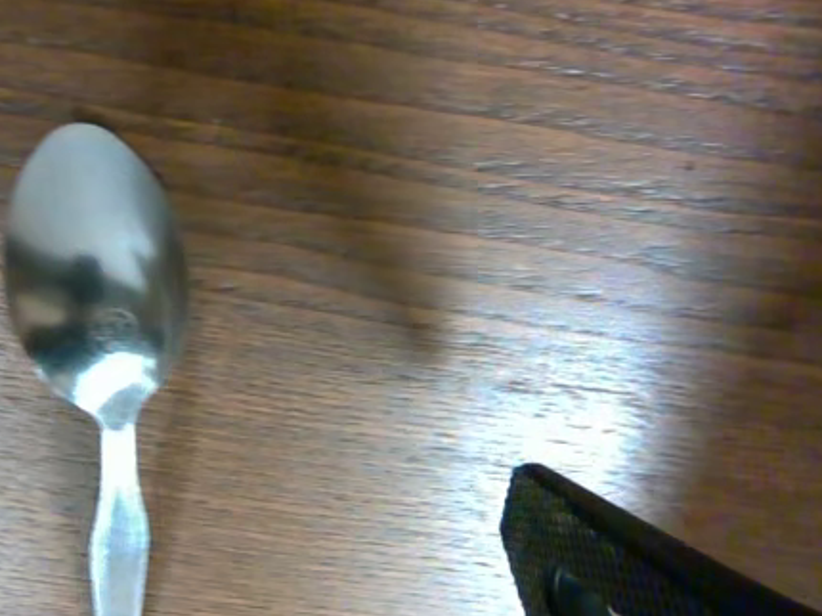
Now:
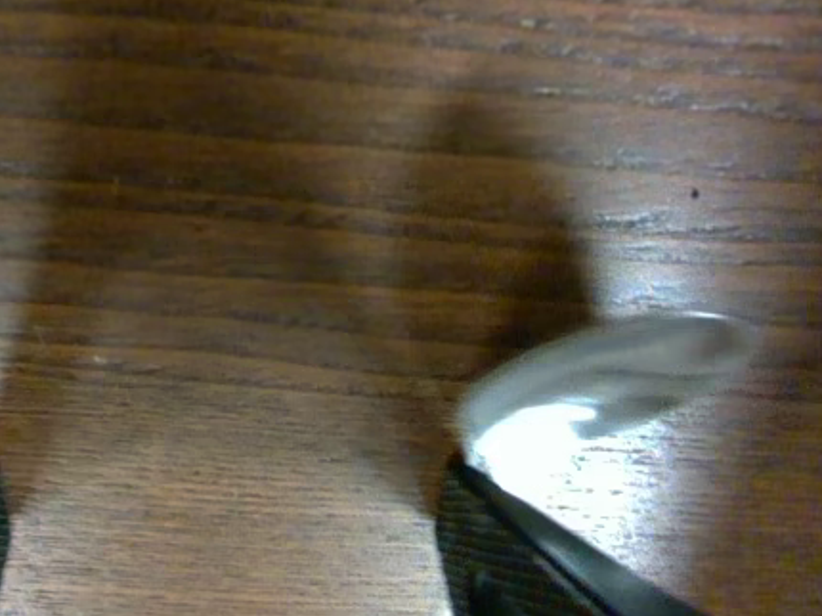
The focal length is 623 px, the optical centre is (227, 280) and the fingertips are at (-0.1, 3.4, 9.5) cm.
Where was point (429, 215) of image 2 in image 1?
[469, 169]
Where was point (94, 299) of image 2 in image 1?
[186, 223]
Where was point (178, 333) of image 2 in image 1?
[252, 257]
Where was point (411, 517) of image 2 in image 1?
[430, 441]
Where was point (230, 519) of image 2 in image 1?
[274, 431]
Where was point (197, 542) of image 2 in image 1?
[243, 451]
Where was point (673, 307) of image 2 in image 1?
[666, 264]
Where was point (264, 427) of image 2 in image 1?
[314, 347]
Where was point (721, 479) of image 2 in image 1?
[699, 425]
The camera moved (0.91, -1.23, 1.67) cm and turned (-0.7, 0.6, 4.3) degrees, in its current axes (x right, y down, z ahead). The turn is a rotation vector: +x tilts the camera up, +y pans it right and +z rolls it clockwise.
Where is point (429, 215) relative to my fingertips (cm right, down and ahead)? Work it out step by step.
Match in image 1: (469, 169)
Lens distortion: small
Without the rotation = (469, 169) rotated by (0.7, -0.6, -4.3) degrees = (453, 144)
Disparity in y = 144 - 215 = -71 px
Pixels from centre = 144 - 280 = -136 px
Depth = (focal length * move down - pixels from centre * move ahead) / disparity = (623 * (-1.23) - (-136) * 1.67) / (-71) = (-766.29 - (-227.12)) / (-71) = -539.17 / (-71) = 7.6 cm
Right of the camera = (x - centre x) * depth / focal length = (429 - 227) * 7.6 / 623 = 2.5 cm
Down from the camera = (y - centre y) * depth / focal length = (215 - 280) * 7.6 / 623 = -0.8 cm
Offset = (right, down, depth) - fingertips = (2.5, -0.8, 7.6) - (-0.1, 3.4, 9.5) = (2.6, -4.2, -1.9) cm
Between the fingers? no
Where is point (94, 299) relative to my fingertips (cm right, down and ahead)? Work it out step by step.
Match in image 1: (186, 223)
Lens distortion: small
Without the rotation = (186, 223) rotated by (0.7, -0.6, -4.3) degrees = (175, 219)
Disparity in x = 175 - 94 = 81 px
Pixels from centre = 175 - 227 = -52 px
Depth = (focal length * move right - pixels from centre * move ahead) / disparity = (623 * 0.91 - (-52) * 1.67) / 81 = (566.93 - (-86.84)) / 81 = 653.77 / 81 = 8.1 cm
Right of the camera = (x - centre x) * depth / focal length = (94 - 227) * 8.1 / 623 = -1.7 cm
Down from the camera = (y - centre y) * depth / focal length = (299 - 280) * 8.1 / 623 = 0.2 cm
Offset = (right, down, depth) - fingertips = (-1.7, 0.2, 8.1) - (-0.1, 3.4, 9.5) = (-1.6, -3.2, -1.4) cm
Between the fingers? no
